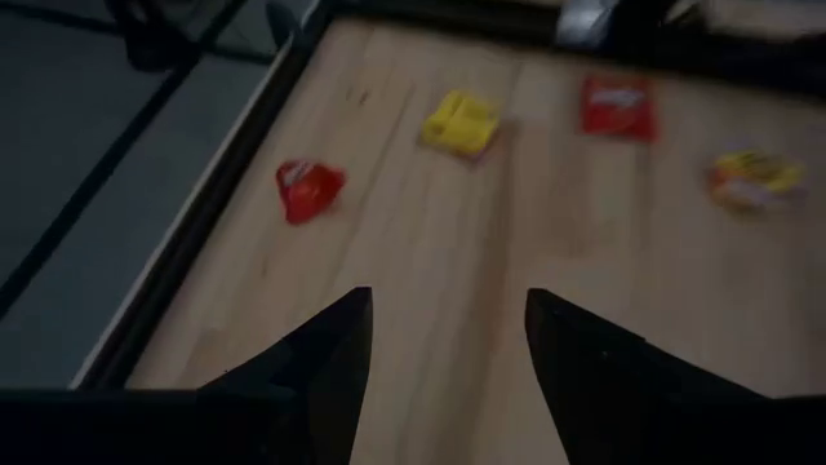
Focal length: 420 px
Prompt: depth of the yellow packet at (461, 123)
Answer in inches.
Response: 17.3 inches

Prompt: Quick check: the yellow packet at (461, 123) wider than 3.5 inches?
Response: no

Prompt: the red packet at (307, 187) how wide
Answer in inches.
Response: 2.5 inches

